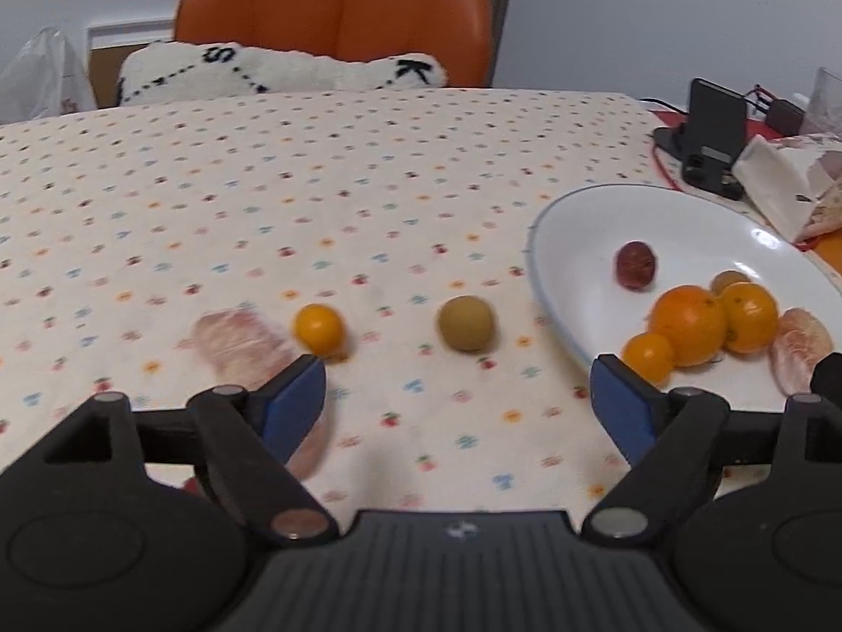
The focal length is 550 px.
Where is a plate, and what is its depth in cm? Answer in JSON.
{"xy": [701, 214], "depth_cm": 33.5}
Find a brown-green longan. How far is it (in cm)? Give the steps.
Location: (466, 324)
Endpoints: (436, 324), (496, 324)
Span in the image = 496 - 436 = 60 px
True span ~ 2.7 cm
Depth = focal length * true span / span in the image = 550 * 2.7 / 60 = 24.8 cm
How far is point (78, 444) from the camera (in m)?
0.073
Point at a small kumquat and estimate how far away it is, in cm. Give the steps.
Location: (320, 329)
Endpoints: (293, 330), (345, 330)
Span in the image = 345 - 293 = 52 px
True span ~ 2.3 cm
Depth = focal length * true span / span in the image = 550 * 2.3 / 52 = 24.3 cm
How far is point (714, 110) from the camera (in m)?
0.467
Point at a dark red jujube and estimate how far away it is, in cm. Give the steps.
Location: (636, 264)
Endpoints: (635, 241), (635, 291)
Span in the image = 291 - 241 = 50 px
True span ~ 2.9 cm
Depth = focal length * true span / span in the image = 550 * 2.9 / 50 = 31.9 cm
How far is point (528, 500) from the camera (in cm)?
19.3
